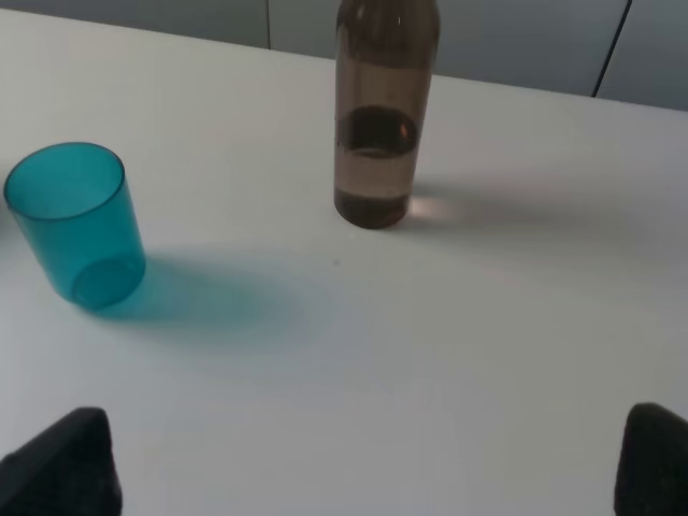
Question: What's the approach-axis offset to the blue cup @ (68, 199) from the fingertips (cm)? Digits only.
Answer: 32.1

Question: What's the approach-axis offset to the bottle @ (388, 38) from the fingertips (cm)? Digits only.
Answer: 30.7

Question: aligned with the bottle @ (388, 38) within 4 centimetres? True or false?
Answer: false

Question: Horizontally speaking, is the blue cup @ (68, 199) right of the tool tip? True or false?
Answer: false

